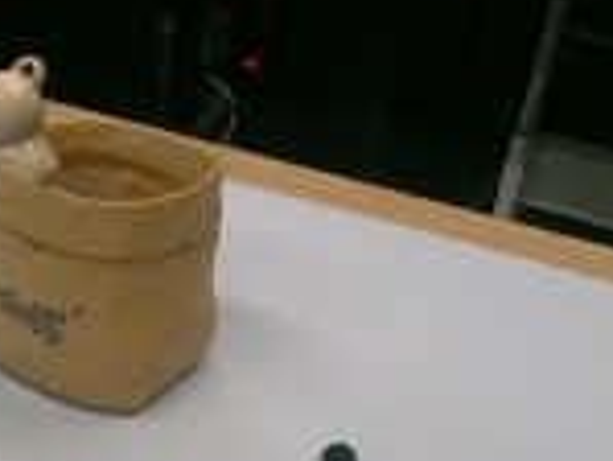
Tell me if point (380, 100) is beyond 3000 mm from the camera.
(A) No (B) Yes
A
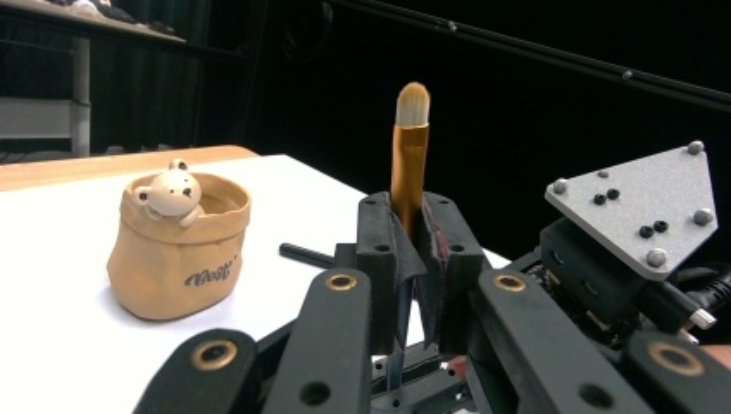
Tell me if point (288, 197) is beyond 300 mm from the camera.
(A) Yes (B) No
A
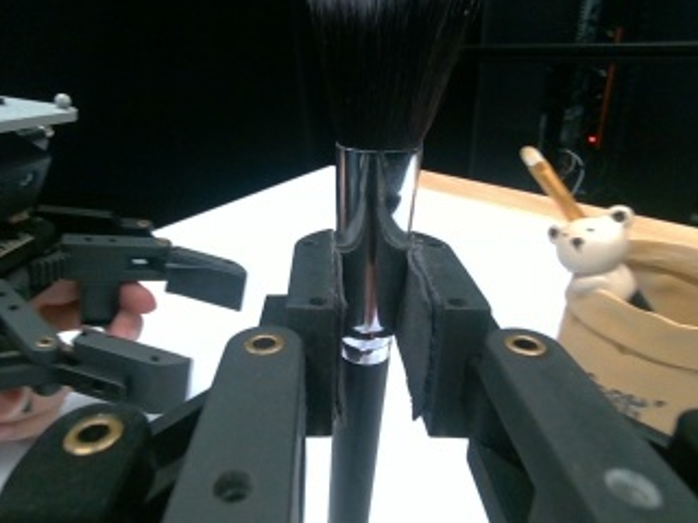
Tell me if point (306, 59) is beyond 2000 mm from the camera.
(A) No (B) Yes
A
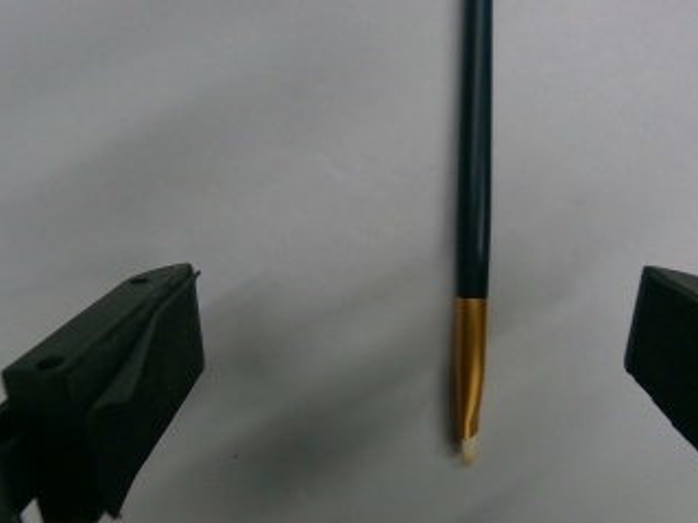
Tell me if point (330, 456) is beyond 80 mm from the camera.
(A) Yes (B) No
A
